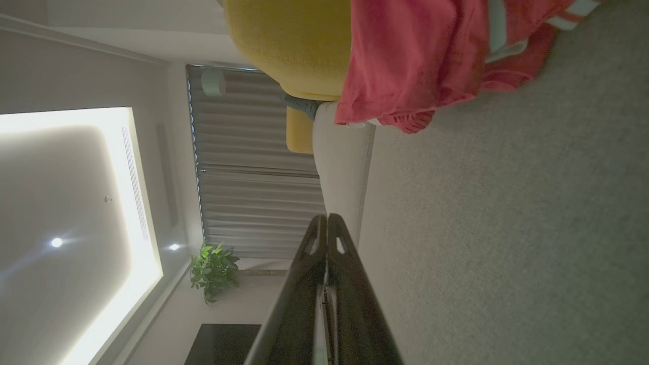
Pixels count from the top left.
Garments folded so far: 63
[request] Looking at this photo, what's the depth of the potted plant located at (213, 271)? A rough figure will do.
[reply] 3.5 m.
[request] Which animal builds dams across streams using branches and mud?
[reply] The beaver.
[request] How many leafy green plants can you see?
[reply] I can see one leafy green plant.
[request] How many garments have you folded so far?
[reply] I have folded 63 garments so far.
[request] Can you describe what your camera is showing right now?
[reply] My view is turned sideways and shows a red garment on a grey fabric surface beside something yellow, with my gripper in front and a room with curtains, a green plant and a lit ceiling behind.
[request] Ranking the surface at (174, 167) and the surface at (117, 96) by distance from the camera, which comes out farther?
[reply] The surface at (174, 167).
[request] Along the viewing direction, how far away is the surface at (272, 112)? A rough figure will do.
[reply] 3.7 m.
